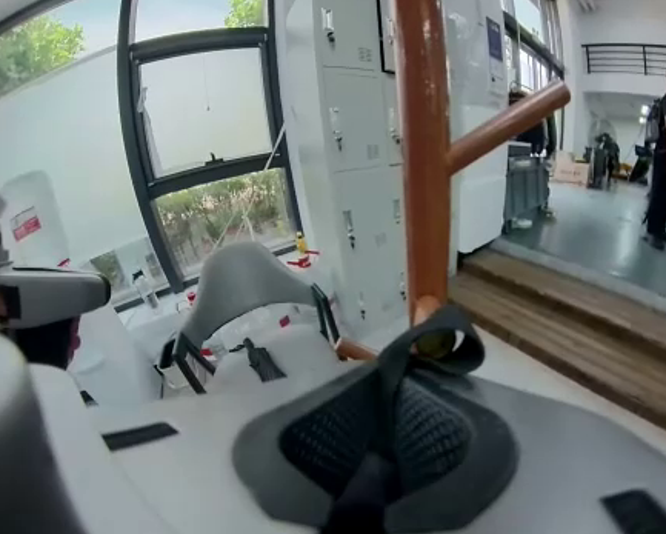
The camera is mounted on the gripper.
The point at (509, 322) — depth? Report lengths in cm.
It's 109.9 centimeters away.
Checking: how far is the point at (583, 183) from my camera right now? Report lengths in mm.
Approximately 2593 millimeters.
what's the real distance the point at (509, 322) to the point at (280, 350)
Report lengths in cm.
They're about 123.7 centimeters apart.
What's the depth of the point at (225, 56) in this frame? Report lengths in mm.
Roughly 1079 millimeters from the viewpoint.
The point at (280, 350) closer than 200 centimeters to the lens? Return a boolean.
true
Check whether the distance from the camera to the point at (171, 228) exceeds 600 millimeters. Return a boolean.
true
